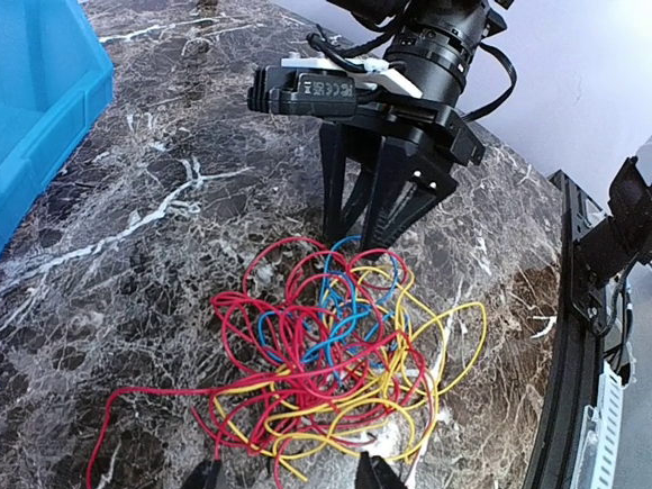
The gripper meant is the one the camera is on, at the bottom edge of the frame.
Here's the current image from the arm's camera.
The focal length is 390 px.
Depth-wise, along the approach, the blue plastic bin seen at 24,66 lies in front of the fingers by 21 centimeters.
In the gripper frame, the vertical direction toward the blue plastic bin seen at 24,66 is up.
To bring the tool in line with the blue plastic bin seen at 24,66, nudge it left.
